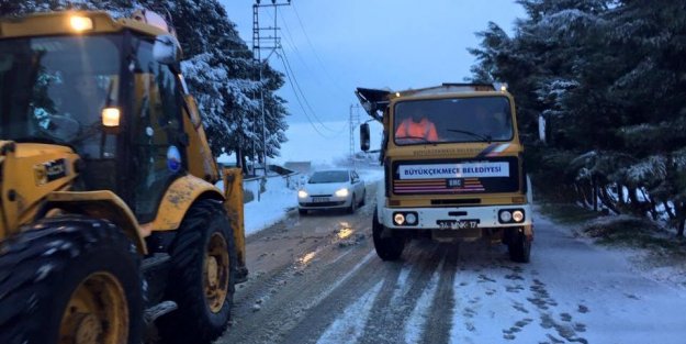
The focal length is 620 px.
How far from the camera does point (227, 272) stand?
19.2ft

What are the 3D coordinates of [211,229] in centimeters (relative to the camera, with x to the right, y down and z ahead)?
(-117, 51, 546)

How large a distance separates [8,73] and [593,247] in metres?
9.20

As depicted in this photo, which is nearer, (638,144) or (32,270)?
(32,270)

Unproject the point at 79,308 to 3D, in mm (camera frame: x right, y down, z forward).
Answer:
(-1471, 760, 3439)

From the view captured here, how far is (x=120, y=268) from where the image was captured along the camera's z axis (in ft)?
11.8

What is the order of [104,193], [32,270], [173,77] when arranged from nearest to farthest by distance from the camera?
[32,270] < [104,193] < [173,77]

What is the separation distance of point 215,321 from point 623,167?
7212mm

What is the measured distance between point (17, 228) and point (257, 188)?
736 inches

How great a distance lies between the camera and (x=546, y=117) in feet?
31.3

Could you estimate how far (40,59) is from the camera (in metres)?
4.47

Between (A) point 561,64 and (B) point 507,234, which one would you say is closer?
(B) point 507,234

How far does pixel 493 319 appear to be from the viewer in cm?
599

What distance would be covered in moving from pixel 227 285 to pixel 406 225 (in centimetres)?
337

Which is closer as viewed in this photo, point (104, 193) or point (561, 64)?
point (104, 193)

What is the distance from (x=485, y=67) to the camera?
22.8m

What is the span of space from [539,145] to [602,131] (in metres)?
4.71

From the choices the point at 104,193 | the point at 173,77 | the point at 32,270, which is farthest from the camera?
the point at 173,77

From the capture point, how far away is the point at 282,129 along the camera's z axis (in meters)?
49.7

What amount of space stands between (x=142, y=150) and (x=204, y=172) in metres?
1.69

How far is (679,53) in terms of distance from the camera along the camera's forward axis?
8.26 meters

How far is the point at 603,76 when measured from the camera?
10.8 meters

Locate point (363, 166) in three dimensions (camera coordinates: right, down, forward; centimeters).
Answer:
(255, -67, 7531)
